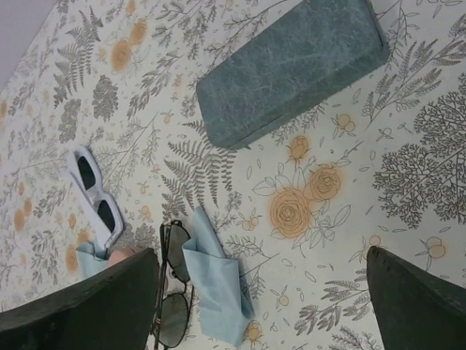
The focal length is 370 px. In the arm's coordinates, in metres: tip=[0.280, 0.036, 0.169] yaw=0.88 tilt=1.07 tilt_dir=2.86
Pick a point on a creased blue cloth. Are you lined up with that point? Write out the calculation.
Creased blue cloth: pixel (227, 311)
Spot straight below the gripper: (385, 246)
Gap right in the picture ~ -0.144 m
Gap up in the picture ~ -0.060 m
Picture right, in the arm's axes = (cos(yaw), sin(yaw)) = (cos(0.88), sin(0.88)) = (0.637, 0.771)
Picture up, in the arm's axes = (-sin(yaw), cos(yaw)) = (-0.771, 0.637)
Move = gap right * picture right + gap up * picture up = -0.144 * (0.637, 0.771) + (-0.060) * (-0.771, 0.637) = (-0.045, -0.149) m
New position = tip + move = (0.280, 0.036) + (-0.045, -0.149) = (0.235, -0.113) m
Distance to move = sqrt((-0.045)**2 + (-0.149)**2) = 0.156 m
Lined up (within 0.02 m)? 0.156 >= 0.02, so no
